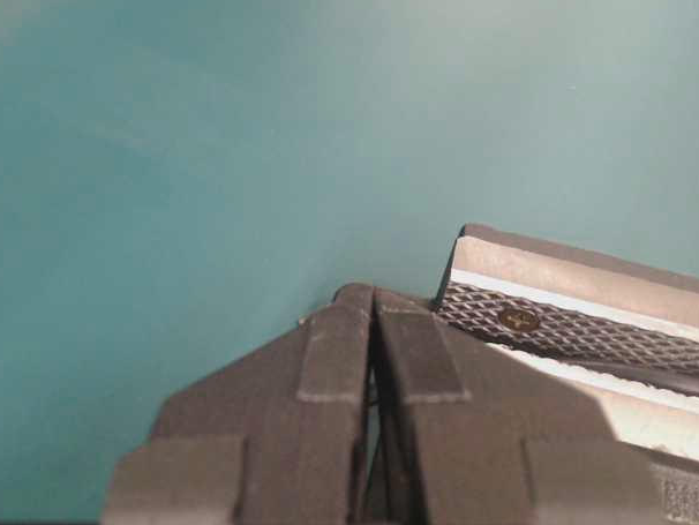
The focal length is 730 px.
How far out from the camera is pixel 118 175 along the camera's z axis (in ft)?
0.904

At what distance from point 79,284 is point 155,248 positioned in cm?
2.8

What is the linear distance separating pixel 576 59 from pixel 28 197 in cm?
25.4

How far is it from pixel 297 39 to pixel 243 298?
5.80 inches

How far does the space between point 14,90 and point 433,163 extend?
173 millimetres

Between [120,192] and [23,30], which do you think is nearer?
[120,192]

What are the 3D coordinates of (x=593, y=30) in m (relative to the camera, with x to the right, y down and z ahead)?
(0.123, -0.117, 0.371)

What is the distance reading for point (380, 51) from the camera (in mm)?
341

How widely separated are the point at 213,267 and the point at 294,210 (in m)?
0.039

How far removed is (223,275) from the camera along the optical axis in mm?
253

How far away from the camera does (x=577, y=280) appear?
0.647ft

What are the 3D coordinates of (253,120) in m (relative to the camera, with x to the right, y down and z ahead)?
(-0.040, -0.059, 0.303)

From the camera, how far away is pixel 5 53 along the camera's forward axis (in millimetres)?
311

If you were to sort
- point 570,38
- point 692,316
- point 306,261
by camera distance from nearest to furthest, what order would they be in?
point 692,316 → point 306,261 → point 570,38

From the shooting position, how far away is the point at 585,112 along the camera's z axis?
330 mm

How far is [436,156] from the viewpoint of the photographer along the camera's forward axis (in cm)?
30.2

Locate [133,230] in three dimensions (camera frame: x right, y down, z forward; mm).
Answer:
(-77, -12, 261)

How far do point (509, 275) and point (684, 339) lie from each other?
0.156 ft

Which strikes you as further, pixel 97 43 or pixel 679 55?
pixel 679 55

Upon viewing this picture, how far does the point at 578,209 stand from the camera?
292mm

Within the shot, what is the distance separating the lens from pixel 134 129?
29.1 cm

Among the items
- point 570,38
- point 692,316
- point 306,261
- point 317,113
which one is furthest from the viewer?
point 570,38

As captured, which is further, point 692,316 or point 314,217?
point 314,217
